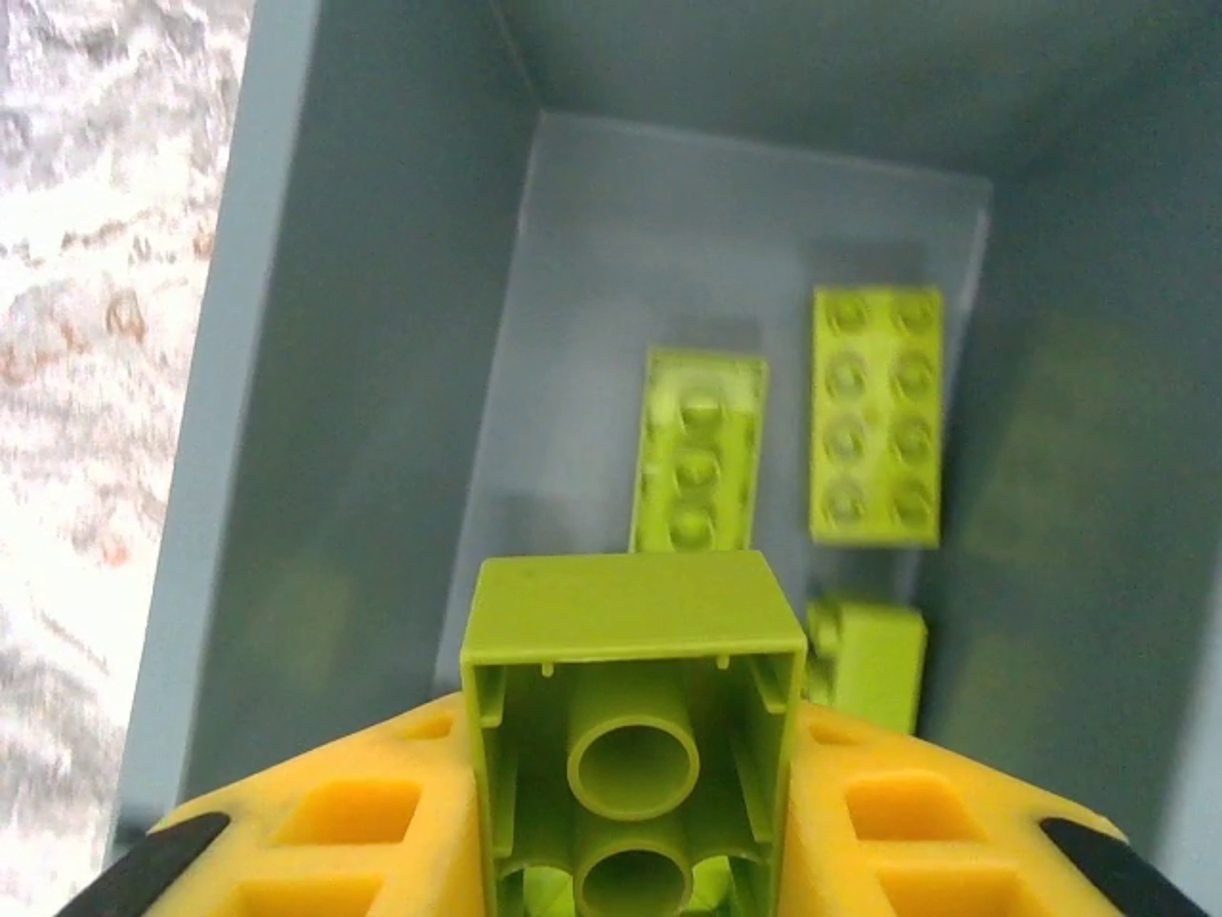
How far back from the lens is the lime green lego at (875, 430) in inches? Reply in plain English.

The camera is 7.4 inches from the lime green lego at (875, 430).

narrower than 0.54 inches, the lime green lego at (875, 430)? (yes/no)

no

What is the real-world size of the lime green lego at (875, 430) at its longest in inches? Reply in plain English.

Roughly 2.5 inches at its longest.

